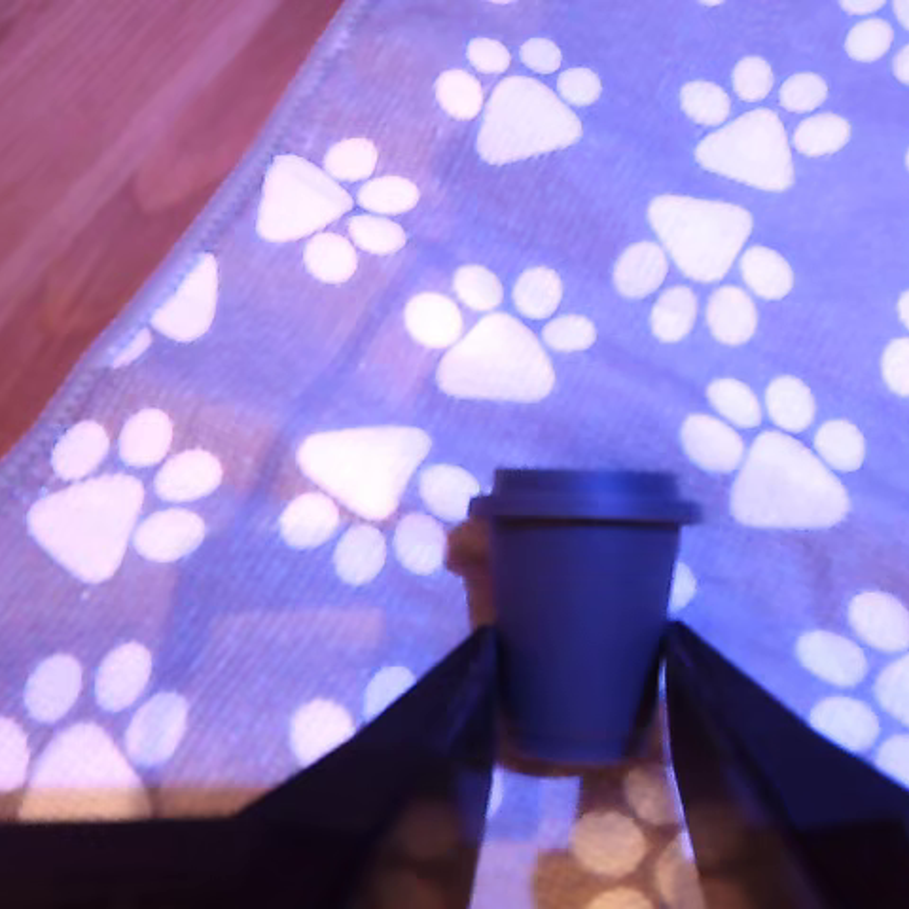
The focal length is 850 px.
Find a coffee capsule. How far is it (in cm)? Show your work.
Pixel: (582, 606)
Opposite edges: (586, 470), (586, 764)
Size in pixels = 764 - 470 = 294 px
Actual size ≈ 4.1 cm
Distance = focal length × actual size / size in pixels = 850 × 4.1 / 294 = 11.9 cm
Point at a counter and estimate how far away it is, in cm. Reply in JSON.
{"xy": [63, 173], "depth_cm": 17.5}
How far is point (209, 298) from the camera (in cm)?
16.2
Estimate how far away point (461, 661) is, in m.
0.114
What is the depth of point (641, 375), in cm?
15.7
